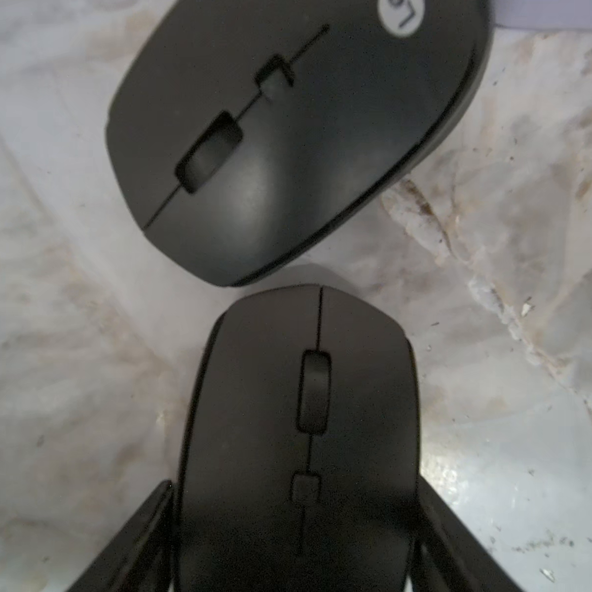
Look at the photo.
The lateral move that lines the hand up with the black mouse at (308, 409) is 5 mm right.
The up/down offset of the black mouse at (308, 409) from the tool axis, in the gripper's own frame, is 36 mm up.
